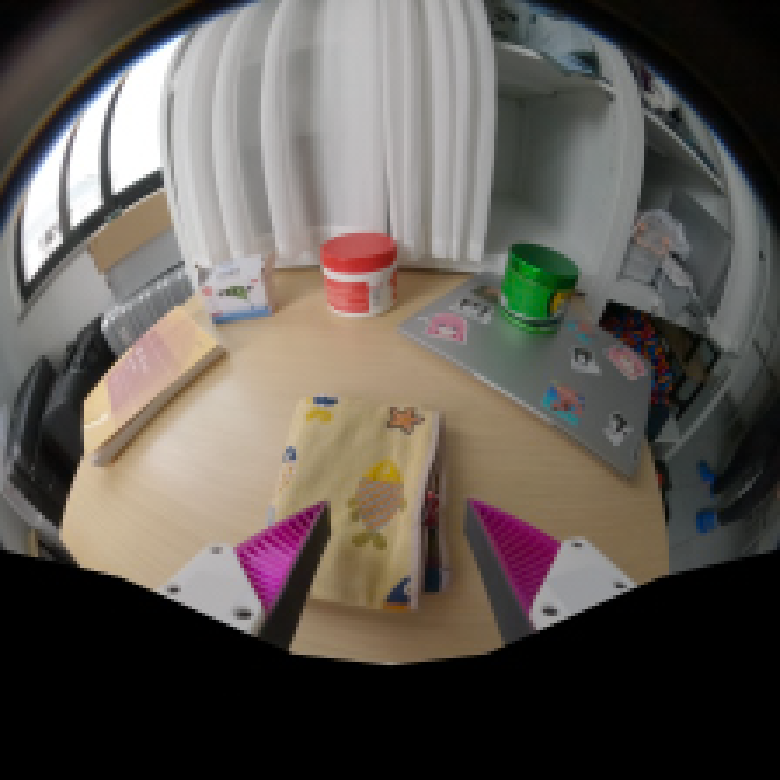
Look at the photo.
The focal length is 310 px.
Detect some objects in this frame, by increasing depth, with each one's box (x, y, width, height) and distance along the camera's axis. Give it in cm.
yellow cloth book: [268, 397, 178, 216], 24.2 cm
silver laptop: [400, 272, 251, 205], 29.5 cm
green jar: [501, 244, 77, 90], 30.1 cm
white jar with red lid: [320, 233, 77, 84], 33.4 cm
small white box: [198, 254, 77, 70], 36.1 cm

